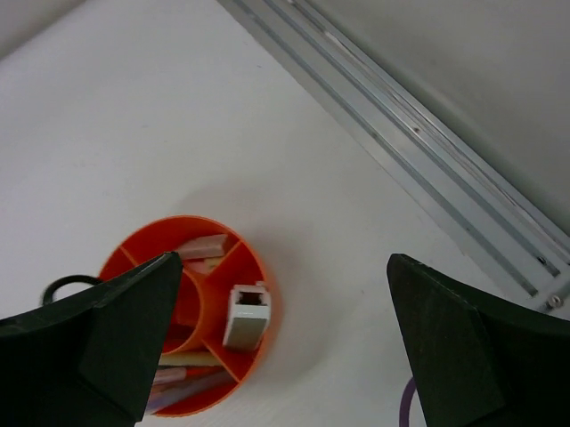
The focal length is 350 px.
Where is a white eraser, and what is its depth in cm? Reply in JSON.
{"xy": [245, 315], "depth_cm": 24.1}
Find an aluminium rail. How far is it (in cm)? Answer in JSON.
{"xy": [419, 133], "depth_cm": 40.3}
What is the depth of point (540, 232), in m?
0.345
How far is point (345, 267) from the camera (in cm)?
35.3
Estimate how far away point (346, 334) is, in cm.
33.5
